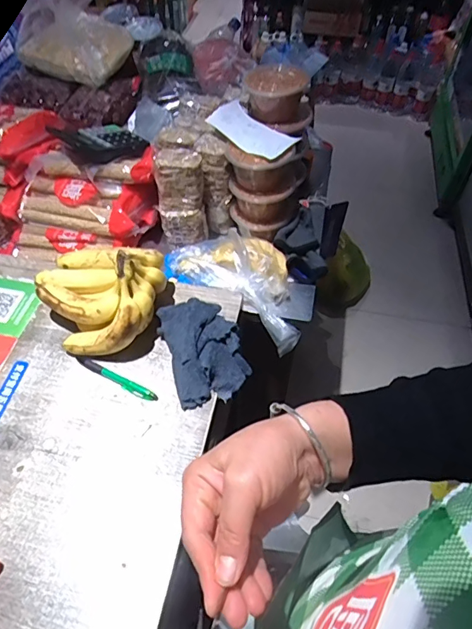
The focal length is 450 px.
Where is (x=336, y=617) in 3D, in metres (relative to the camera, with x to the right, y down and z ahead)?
(0.059, 0.178, 0.270)

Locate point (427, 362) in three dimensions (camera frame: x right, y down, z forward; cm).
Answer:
(73.5, 18.4, 178.6)

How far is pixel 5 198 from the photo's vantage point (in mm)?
832

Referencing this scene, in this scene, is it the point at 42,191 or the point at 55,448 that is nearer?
the point at 55,448

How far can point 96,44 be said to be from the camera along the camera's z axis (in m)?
0.943

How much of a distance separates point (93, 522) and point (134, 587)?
0.085m

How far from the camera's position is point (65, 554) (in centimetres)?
48.8

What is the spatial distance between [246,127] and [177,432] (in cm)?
54.5

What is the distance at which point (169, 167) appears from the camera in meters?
0.737

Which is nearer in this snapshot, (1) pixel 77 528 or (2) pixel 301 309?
(1) pixel 77 528

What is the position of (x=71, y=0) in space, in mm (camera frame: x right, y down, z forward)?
(-361, -685, 972)

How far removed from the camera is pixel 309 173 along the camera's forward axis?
3.264ft

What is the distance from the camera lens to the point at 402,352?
5.932 feet

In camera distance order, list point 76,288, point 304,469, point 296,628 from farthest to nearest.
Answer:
1. point 76,288
2. point 296,628
3. point 304,469

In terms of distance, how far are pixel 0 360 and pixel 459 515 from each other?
61.1cm

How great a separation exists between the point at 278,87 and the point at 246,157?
0.164 m

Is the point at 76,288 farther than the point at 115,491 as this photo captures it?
Yes

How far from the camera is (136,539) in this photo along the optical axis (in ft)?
1.637

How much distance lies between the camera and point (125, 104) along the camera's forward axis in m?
0.943

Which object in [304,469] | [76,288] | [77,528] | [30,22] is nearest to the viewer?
[304,469]

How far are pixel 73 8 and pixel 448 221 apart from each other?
1.987m

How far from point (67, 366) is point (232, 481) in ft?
1.399

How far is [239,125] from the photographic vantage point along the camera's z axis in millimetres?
806
